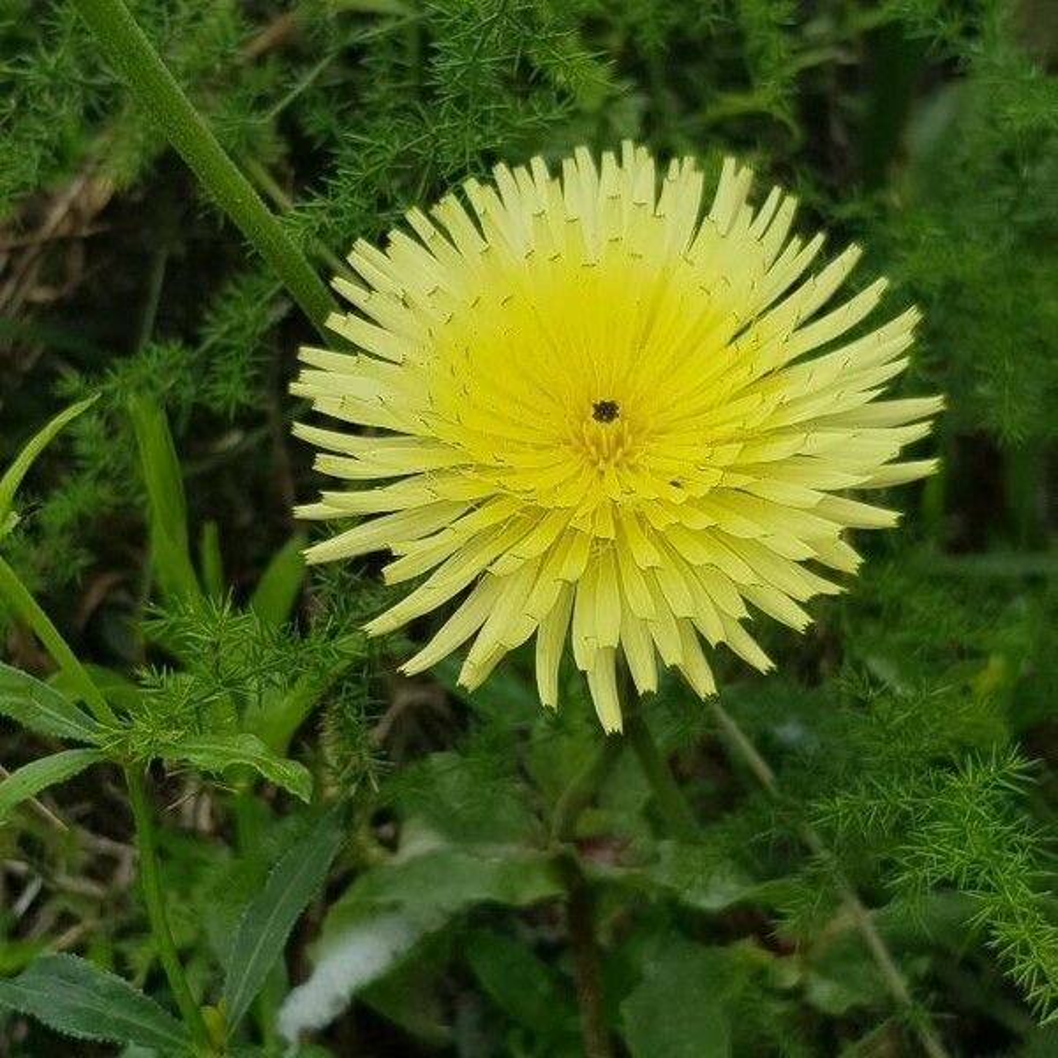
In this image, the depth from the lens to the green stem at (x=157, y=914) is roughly 19.4 cm.
